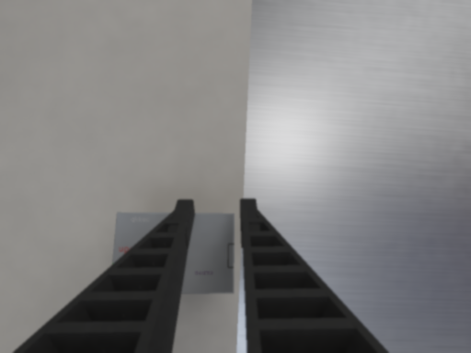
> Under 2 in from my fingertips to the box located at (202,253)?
yes
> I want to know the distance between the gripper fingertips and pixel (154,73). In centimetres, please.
Estimated at 15.1 cm.
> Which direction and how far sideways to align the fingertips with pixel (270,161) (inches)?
For pixel (270,161): 1.6 in to the right.
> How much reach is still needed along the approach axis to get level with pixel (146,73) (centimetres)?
12.9 cm more.
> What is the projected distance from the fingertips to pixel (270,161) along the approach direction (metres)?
I'd say 0.083 m.
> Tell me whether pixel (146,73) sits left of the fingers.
yes
